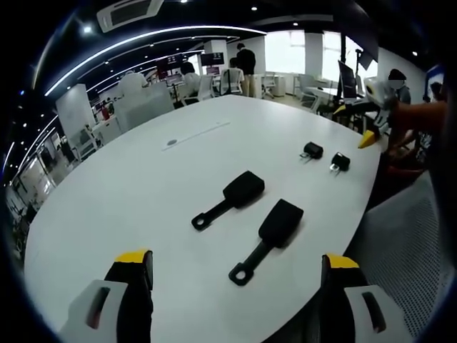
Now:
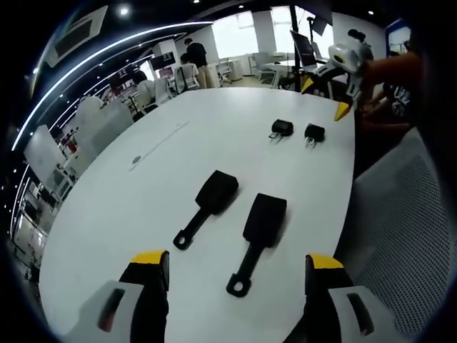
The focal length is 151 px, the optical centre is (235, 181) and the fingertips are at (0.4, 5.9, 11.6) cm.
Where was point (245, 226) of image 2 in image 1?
[262, 224]
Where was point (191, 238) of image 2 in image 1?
[209, 222]
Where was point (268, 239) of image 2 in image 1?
[279, 240]
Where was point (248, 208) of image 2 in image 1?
[268, 209]
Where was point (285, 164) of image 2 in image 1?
[309, 182]
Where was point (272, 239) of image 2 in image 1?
[283, 241]
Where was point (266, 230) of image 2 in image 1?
[279, 232]
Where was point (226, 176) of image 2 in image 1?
[256, 178]
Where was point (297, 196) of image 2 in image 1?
[313, 211]
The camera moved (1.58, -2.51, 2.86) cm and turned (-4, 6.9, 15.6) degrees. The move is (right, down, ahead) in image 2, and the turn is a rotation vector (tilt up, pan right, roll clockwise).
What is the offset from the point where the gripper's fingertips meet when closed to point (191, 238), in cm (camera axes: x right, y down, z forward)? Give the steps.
Match in image 1: (209, 222)
Lens distortion: too large to triangulate
Depth ~ 23.5 cm
Right of the camera ~ -7.4 cm
Down from the camera ~ 9.6 cm
From the fingertips = (right, down, depth) - fingertips = (-7.4, 9.6, 23.5) - (0.4, 5.9, 11.6) = (-7.8, 3.7, 11.9) cm
Would the fingertips close on that exact spot? no
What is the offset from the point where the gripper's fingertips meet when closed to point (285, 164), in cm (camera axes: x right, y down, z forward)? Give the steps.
Match in image 1: (309, 182)
Lens distortion: small
With the camera's turn undone = (309, 182) rotated by (4, -6.9, -15.6) degrees = (284, 155)
Parallax in y = 155 - 164 = -9 px, too small to triangulate
Depth ~ 30.1 cm
Right of the camera ~ 10.6 cm
Down from the camera ~ -3.4 cm
From the fingertips = (right, down, depth) - fingertips = (10.6, -3.4, 30.1) - (0.4, 5.9, 11.6) = (10.2, -9.3, 18.5) cm
Would the fingertips close on that exact spot? no
